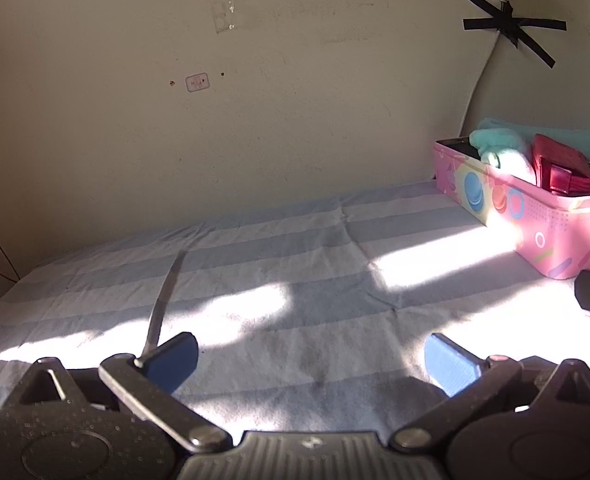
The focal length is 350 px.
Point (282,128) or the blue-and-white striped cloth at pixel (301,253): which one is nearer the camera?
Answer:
Closer: the blue-and-white striped cloth at pixel (301,253)
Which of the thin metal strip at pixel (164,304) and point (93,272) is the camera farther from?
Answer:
I'd go with point (93,272).
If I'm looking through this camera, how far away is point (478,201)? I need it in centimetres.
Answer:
The camera is 32.8 cm from point (478,201).
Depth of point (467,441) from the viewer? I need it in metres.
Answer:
Its depth is about 0.052 m.
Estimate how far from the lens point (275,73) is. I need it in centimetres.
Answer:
Roughly 43.0 cm from the viewpoint.
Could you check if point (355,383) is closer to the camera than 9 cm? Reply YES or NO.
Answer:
NO
